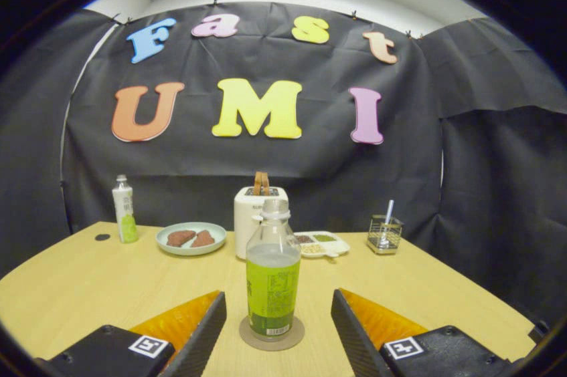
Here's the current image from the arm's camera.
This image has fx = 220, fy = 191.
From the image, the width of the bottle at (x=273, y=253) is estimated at 5.5 centimeters.
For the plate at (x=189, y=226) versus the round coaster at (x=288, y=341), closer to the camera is the round coaster.
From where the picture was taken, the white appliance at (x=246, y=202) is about 45.2 centimeters away.
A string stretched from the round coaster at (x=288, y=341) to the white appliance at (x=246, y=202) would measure 31.9 centimeters.
